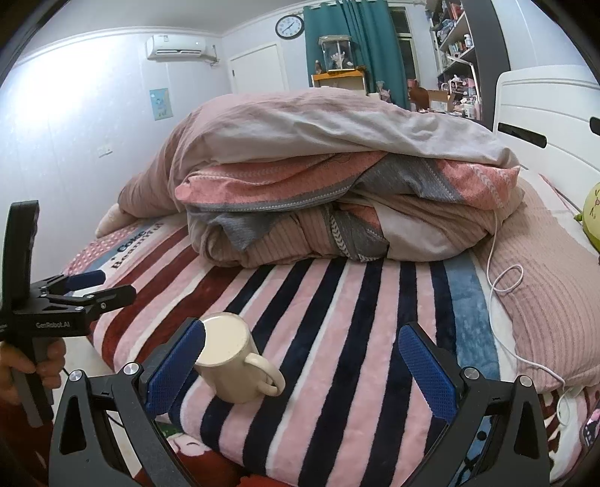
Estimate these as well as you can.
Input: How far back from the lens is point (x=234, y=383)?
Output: 0.209 m
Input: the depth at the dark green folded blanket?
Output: not in this picture
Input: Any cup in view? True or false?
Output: true
